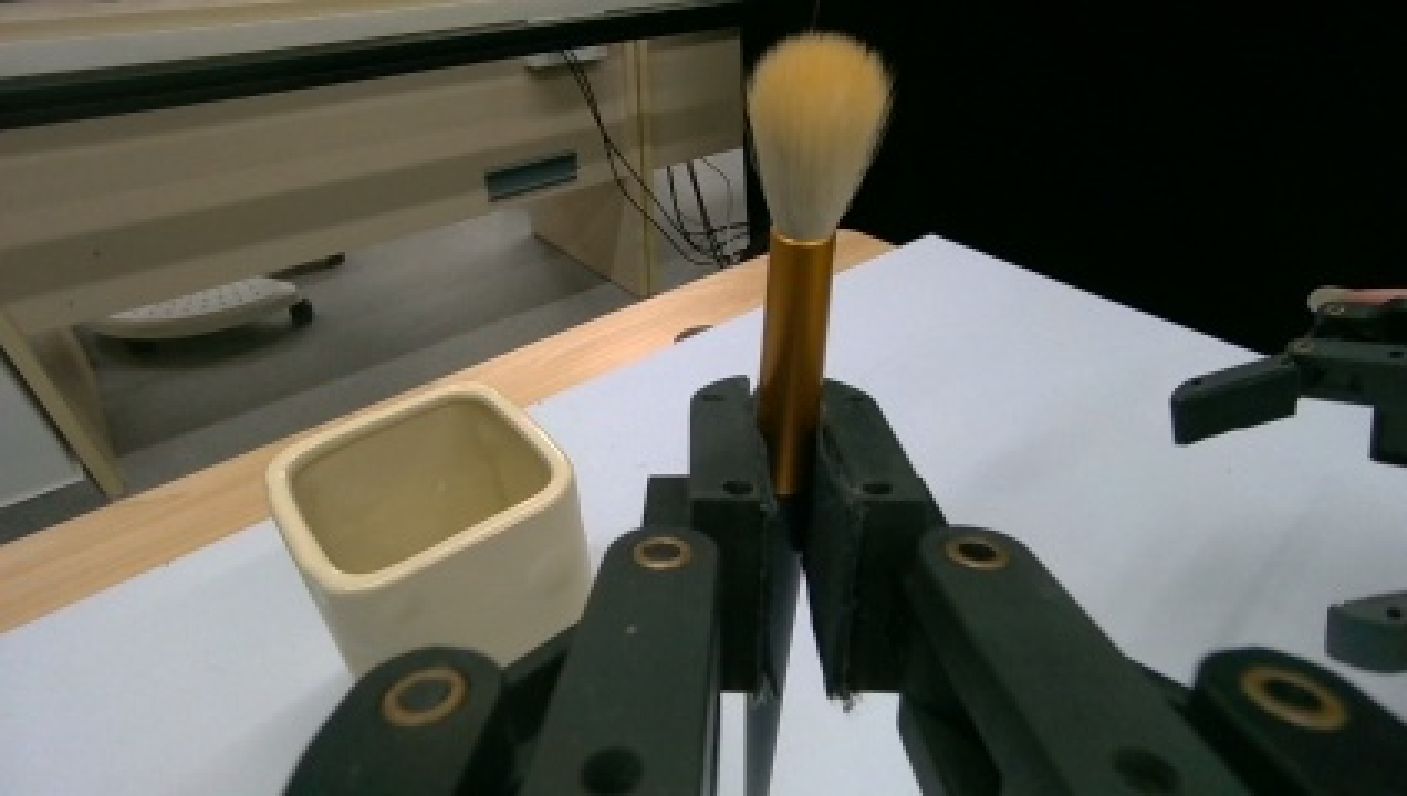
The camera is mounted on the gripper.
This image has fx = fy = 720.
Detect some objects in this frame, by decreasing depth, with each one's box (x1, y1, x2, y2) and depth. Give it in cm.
- beige desk: [0, 30, 743, 498], 109.0 cm
- beige desk: [0, 232, 889, 630], 35.9 cm
- cream square cup: [265, 385, 591, 677], 28.4 cm

